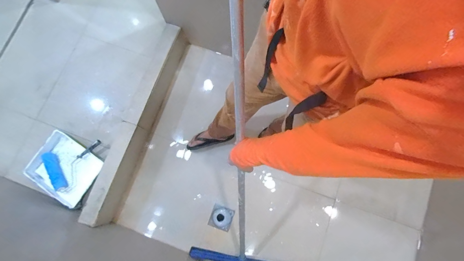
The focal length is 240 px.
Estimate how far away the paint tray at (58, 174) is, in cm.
132.7
